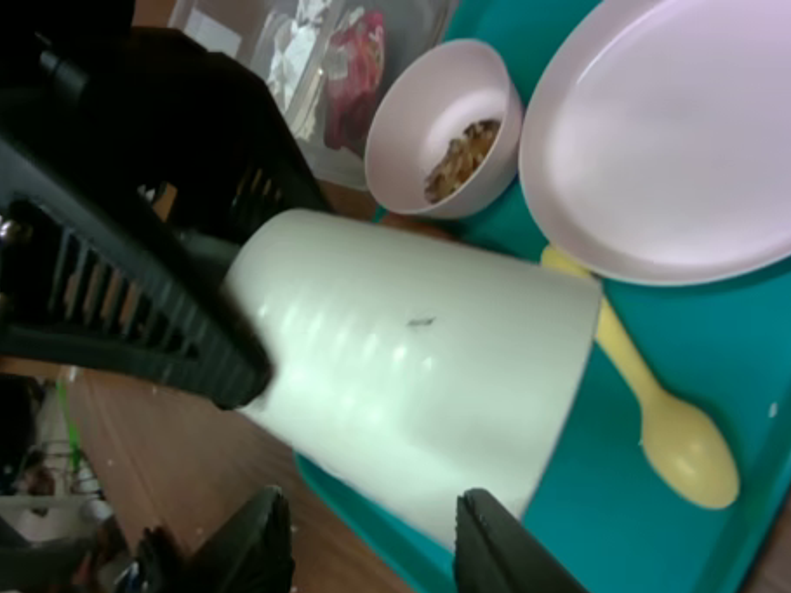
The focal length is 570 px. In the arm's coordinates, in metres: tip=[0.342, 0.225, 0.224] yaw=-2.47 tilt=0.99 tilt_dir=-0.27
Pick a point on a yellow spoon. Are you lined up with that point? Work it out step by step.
Yellow spoon: at (685, 451)
Spot straight below the gripper: (700, 501)
Gap right in the picture ≈ -0.002 m
Gap up in the picture ≈ 0.022 m
Picture right, in the arm's axes = (cos(yaw), sin(yaw)) = (cos(-2.47), sin(-2.47)) = (-0.783, -0.622)
Picture up, in the arm's axes = (-sin(yaw), cos(yaw)) = (0.622, -0.783)
Move = gap right × picture right + gap up × picture up = -0.002 × (-0.783, -0.622) + 0.022 × (0.622, -0.783) = (0.015, -0.016) m
New position = tip + move = (0.342, 0.225) + (0.015, -0.016) = (0.357, 0.209) m
Distance to move = √(0.015² + (-0.016)²) = 0.022 m
Lined up (within 0.02 m)? 0.022 ≥ 0.02, so no
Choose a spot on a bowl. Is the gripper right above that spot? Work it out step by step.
Bowl: at (451, 93)
Spot straight below the gripper: (700, 501)
Gap right in the picture ≈ -0.114 m
Gap up in the picture ≈ 0.272 m
Picture right, in the arm's axes = (cos(yaw), sin(yaw)) = (cos(-2.47), sin(-2.47)) = (-0.783, -0.622)
Picture up, in the arm's axes = (-sin(yaw), cos(yaw)) = (0.622, -0.783)
Move = gap right × picture right + gap up × picture up = -0.114 × (-0.783, -0.622) + 0.272 × (0.622, -0.783) = (0.258, -0.142) m
New position = tip + move = (0.342, 0.225) + (0.258, -0.142) = (0.600, 0.083) m
Distance to move = √(0.258² + (-0.142)²) = 0.294 m
Lined up (within 0.02 m)? 0.294 ≥ 0.02, so no
